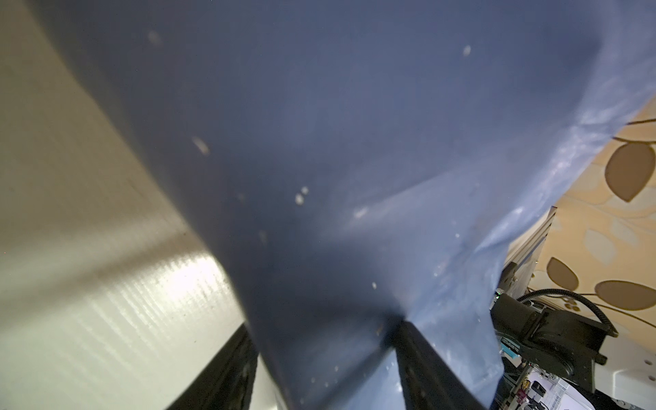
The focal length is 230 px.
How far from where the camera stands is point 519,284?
1.844ft

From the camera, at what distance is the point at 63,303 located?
8.4cm

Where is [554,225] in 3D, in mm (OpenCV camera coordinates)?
(559, 49, 559)

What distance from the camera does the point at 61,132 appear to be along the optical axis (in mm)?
70

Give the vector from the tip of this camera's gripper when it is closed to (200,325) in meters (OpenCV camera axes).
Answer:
(-0.066, 0.009, 0.023)

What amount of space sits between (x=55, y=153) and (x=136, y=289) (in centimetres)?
5.5

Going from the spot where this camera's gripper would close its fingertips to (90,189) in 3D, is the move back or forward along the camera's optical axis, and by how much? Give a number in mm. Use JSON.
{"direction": "back", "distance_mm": 17}

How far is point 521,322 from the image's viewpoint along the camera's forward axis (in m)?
0.378

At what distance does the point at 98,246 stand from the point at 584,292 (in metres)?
0.879

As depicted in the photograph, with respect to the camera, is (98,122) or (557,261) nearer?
(98,122)

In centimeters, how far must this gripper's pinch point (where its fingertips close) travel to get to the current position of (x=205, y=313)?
6.7

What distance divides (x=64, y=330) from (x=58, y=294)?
0.016m

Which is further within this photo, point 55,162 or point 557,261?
point 557,261

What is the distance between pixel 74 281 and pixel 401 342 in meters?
0.124

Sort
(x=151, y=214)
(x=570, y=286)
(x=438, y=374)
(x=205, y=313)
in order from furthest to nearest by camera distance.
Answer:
(x=570, y=286) → (x=205, y=313) → (x=151, y=214) → (x=438, y=374)

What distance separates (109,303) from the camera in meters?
0.092

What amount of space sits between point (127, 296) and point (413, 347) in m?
0.115

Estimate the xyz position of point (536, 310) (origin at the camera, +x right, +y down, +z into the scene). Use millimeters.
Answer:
(355, 169, 386)

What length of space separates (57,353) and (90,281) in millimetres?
30

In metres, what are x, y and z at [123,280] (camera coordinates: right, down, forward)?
(-0.082, 0.029, 0.092)

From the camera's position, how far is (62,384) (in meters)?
0.092

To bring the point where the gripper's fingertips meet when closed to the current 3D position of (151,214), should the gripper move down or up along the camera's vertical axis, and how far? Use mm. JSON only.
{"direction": "up", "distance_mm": 47}

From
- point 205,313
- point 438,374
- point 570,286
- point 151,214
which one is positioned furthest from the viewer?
point 570,286

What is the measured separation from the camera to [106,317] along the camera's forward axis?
9.3 centimetres

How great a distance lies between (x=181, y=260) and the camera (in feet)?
0.336

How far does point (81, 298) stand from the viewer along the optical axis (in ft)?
0.284

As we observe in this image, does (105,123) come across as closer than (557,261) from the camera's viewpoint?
Yes
